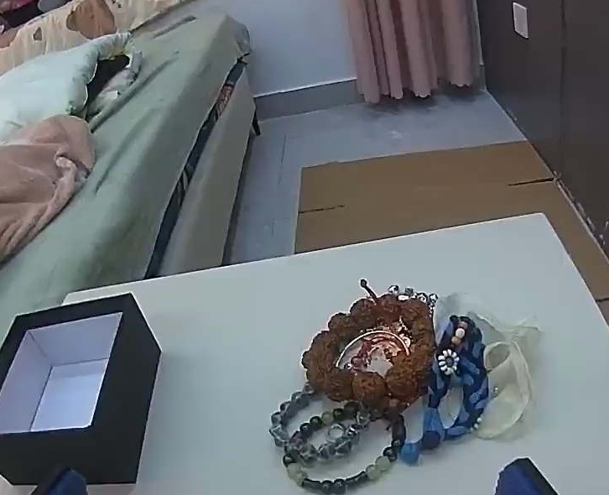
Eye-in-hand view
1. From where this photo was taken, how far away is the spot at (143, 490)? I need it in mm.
Depth: 283 mm.
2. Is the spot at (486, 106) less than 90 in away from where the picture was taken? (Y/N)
Y
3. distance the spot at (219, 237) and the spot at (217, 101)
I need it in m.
About 0.416 m, straight-line.
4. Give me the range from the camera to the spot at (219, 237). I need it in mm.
It's roughly 1077 mm from the lens.
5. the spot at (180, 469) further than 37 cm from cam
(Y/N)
N
